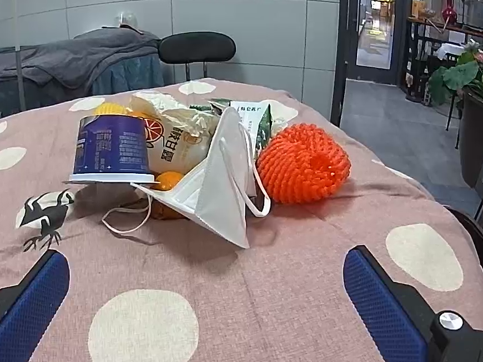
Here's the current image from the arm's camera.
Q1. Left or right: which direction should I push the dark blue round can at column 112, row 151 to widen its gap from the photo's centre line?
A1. Left

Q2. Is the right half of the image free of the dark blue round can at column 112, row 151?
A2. Yes

